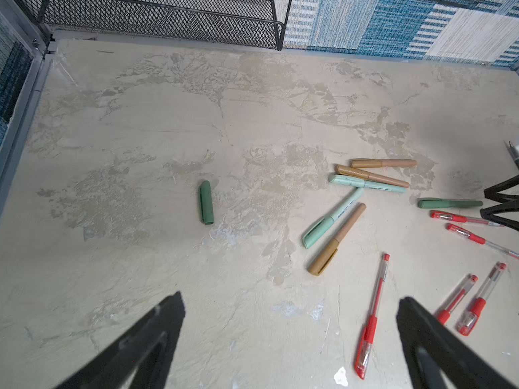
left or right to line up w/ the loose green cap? left
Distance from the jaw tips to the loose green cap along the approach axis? 0.202 m
